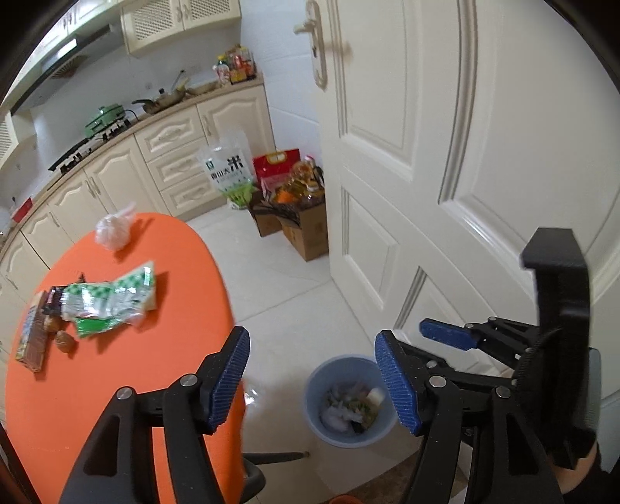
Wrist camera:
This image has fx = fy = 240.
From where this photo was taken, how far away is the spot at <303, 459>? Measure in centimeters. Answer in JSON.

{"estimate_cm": 61.8}

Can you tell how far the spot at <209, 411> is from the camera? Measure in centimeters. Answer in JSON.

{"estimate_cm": 6.2}

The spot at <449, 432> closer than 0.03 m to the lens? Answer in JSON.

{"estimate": false}

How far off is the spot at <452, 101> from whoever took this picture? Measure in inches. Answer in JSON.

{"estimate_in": 7.4}

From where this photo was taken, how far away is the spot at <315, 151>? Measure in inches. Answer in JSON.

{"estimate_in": 37.7}

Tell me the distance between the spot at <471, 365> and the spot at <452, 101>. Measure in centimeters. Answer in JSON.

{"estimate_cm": 41.2}

